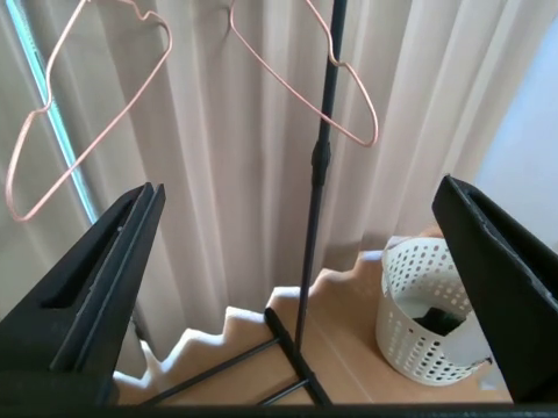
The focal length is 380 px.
[request] What's the distance between pixel (414,164) and pixel (522,130), in m? Digits only.
[reply] 0.42
[request] Between pixel (446,271) and pixel (314,362), how far is it, in m? Digits only.
[reply] 0.55
[request] From the camera, how far is pixel (312,38), in m? Digits only.
[reply] 0.82
